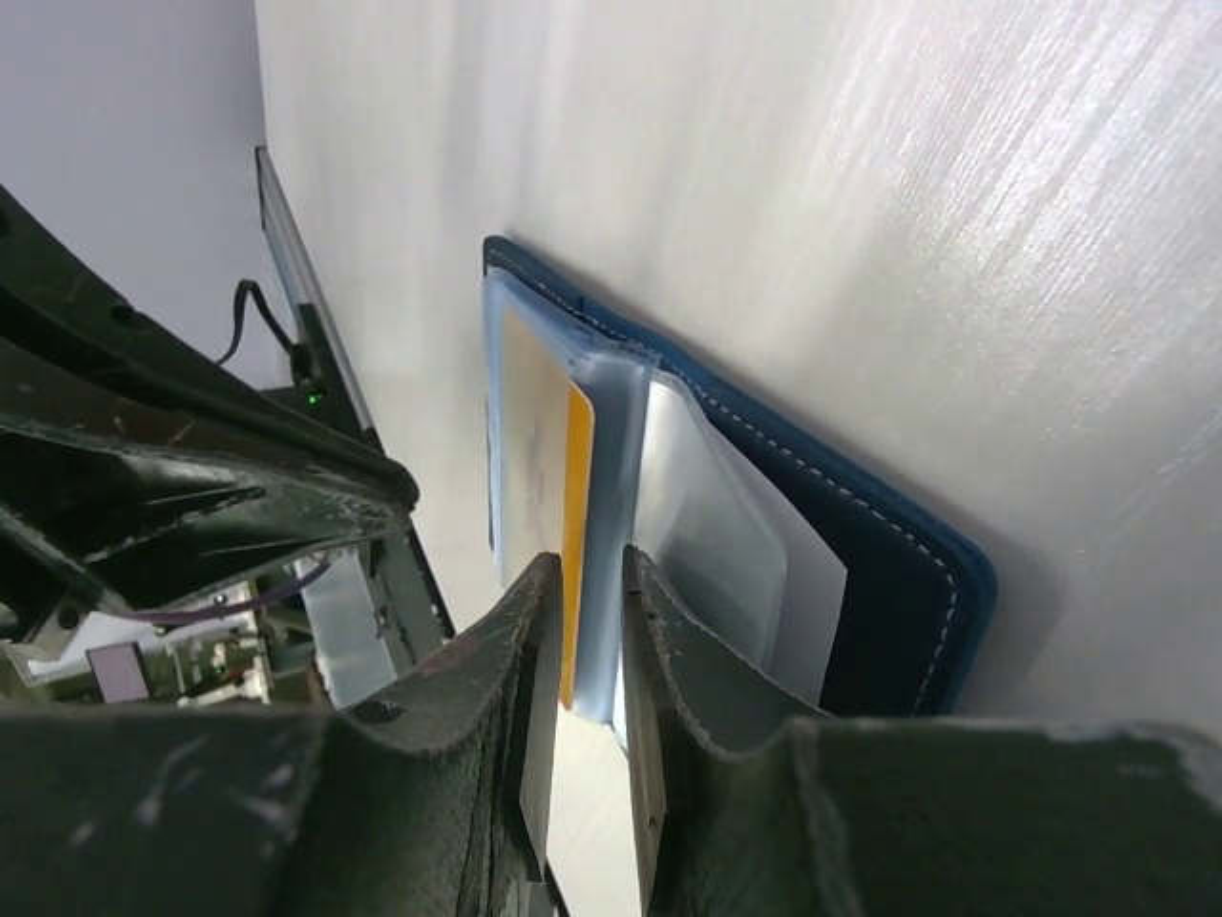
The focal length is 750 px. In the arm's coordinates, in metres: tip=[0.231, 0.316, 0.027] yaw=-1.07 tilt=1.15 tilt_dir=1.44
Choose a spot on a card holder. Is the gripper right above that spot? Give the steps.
Card holder: at (923, 583)
Going straight down, the gripper lands at: (658, 551)
Offset right in the picture ≈ 0.067 m
Offset up in the picture ≈ 0.022 m (as if seen from straight overhead; perspective puts the point's pixel below the landing spot)
Picture right, in the arm's axes = (cos(yaw), sin(yaw)) = (cos(-1.07), sin(-1.07)) = (0.480, -0.877)
Picture up, in the arm's axes = (-sin(yaw), cos(yaw)) = (0.877, 0.480)
Move = offset right * picture right + offset up * picture up = 0.067 * (0.480, -0.877) + 0.022 * (0.877, 0.480) = (0.051, -0.048) m
New position = tip + move = (0.231, 0.316) + (0.051, -0.048) = (0.282, 0.268) m
Distance to move = sqrt(0.051^2 + (-0.048)^2) = 0.070 m
Lined up (within 0.02 m)? 0.070 >= 0.02, so no
